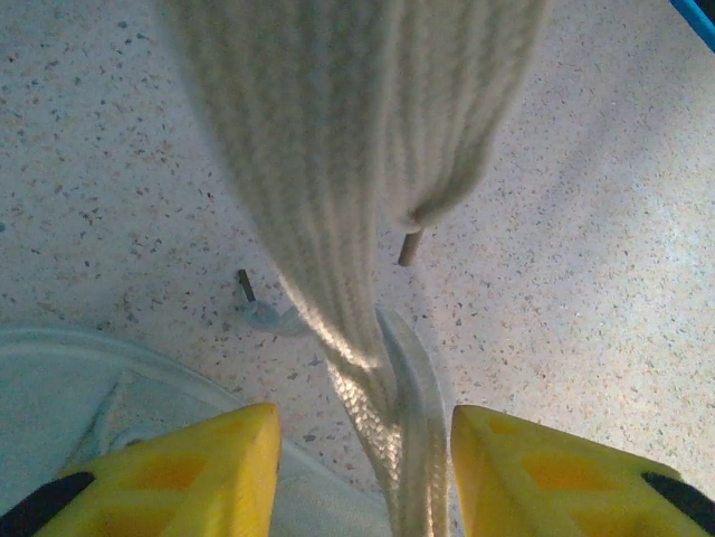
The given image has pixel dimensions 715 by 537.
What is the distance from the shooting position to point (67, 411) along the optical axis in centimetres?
11.3

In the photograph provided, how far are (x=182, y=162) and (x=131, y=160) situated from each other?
0.021 m

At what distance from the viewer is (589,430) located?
0.244m

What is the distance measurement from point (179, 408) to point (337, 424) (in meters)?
0.083

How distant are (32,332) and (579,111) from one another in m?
0.366

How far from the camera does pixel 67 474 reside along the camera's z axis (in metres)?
0.062

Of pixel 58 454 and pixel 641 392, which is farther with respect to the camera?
pixel 641 392

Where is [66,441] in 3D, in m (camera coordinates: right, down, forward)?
(-0.076, 0.045, 0.112)

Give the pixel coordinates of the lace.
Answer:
(336, 223)

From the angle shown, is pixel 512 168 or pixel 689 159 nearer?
pixel 512 168

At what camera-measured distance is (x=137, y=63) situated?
20.1 centimetres

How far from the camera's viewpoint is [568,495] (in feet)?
0.192

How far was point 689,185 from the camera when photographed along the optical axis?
0.367 meters

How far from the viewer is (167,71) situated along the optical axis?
0.206m

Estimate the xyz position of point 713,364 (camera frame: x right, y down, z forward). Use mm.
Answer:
(254, 69, 308)

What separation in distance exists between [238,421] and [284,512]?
0.161ft

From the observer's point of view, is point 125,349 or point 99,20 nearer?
point 125,349

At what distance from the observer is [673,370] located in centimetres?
28.8
